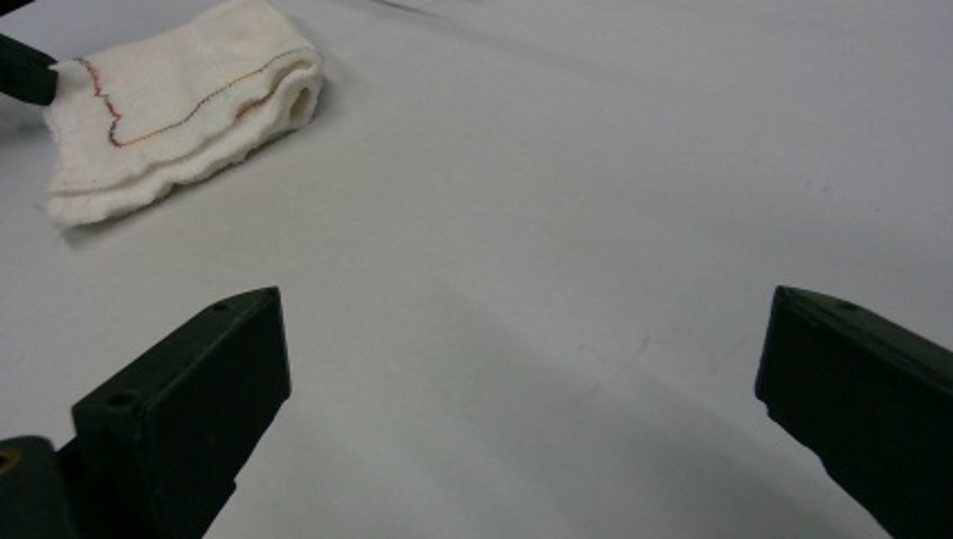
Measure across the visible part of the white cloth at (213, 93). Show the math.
Real size ≈ 13.9 cm
Endpoints: (59, 150), (318, 55)
Apparent size = √((318 − 59)² + (150 − 55)²) = 276 px
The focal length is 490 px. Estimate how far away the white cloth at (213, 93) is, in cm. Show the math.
Distance from the camera = focal length × real size / apparent size = 490 × 13.9 / 276 = 24.7 cm
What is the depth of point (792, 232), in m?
0.148
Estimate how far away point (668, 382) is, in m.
0.129
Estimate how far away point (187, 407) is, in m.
0.065
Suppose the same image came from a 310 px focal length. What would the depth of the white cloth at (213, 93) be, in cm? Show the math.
Distance from the camera = focal length × real size / apparent size = 310 × 13.9 / 276 = 15.6 cm
